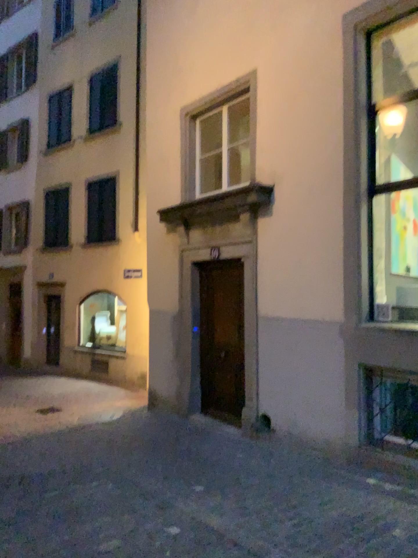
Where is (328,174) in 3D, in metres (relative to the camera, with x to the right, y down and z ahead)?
(1.28, -1.04, 4.89)

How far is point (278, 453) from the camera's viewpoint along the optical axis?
469 cm

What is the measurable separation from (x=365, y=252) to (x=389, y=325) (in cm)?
75

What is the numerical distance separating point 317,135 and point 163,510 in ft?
12.7

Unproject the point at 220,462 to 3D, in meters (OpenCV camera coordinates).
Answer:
(0.11, 1.84, 4.50)

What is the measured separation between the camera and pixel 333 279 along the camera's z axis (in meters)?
4.82

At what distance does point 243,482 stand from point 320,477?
671 millimetres

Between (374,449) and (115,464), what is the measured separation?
2.54 m

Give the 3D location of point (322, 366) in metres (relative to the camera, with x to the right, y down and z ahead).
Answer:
(1.21, 0.98, 4.88)

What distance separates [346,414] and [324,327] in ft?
2.97

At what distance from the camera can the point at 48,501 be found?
12.2 feet

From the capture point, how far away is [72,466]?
4516mm

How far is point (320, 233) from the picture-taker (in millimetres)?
4922

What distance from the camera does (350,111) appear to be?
15.3 feet

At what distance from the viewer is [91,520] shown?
3.33 meters

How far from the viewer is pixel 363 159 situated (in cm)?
464

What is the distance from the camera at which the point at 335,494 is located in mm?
3668
